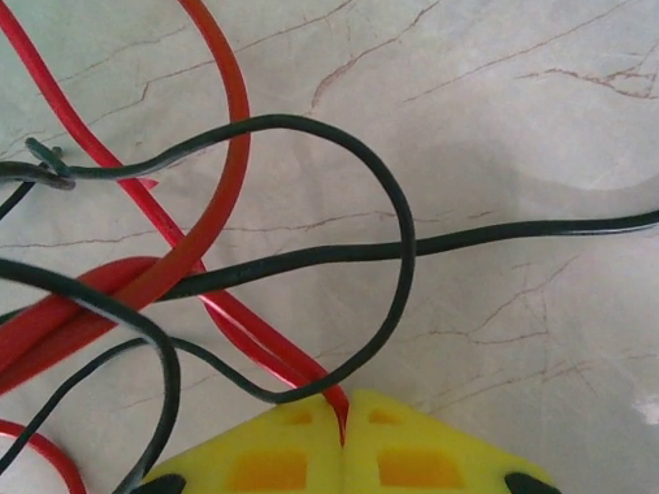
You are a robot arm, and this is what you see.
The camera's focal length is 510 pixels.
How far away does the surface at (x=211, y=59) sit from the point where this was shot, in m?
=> 0.097m
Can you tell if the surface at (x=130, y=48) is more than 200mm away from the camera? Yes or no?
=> no
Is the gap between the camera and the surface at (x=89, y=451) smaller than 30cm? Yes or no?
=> yes
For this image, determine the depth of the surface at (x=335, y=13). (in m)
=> 0.092m
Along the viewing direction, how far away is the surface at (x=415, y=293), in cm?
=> 9.4cm
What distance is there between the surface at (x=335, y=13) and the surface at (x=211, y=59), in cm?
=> 2.6cm
